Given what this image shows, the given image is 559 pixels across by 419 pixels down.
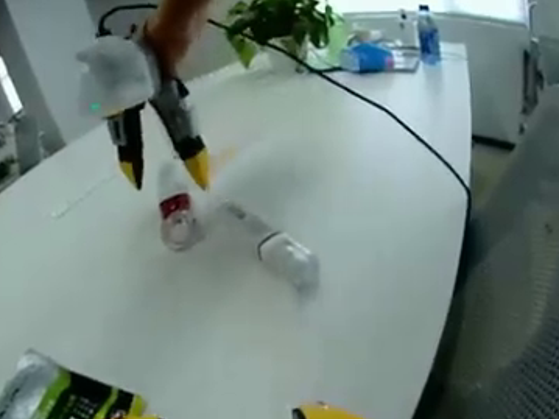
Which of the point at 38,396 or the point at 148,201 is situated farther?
the point at 148,201

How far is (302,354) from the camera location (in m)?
0.203

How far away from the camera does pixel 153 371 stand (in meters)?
0.204

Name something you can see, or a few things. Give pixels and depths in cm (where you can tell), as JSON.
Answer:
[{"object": "potted plant", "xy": [279, 13], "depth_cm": 92.1}, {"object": "red-band bottle", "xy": [178, 215]}]

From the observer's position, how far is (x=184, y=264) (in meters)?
0.303

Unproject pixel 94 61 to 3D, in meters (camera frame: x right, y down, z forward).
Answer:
(-0.149, -0.134, 0.230)

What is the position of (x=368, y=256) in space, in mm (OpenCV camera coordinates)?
(76, 38, 273)

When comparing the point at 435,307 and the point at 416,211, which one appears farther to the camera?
the point at 416,211

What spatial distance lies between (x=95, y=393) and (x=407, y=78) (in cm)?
90.9

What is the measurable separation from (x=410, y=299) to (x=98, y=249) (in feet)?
1.118

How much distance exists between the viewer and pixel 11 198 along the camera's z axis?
0.681 metres

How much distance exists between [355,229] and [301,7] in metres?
0.935

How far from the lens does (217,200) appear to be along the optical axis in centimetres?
39.7

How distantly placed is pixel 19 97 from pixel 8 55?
45.3cm

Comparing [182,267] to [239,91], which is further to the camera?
[239,91]

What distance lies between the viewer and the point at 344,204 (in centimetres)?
34.2

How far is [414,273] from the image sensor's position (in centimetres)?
24.7

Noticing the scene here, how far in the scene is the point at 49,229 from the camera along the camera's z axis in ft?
1.446
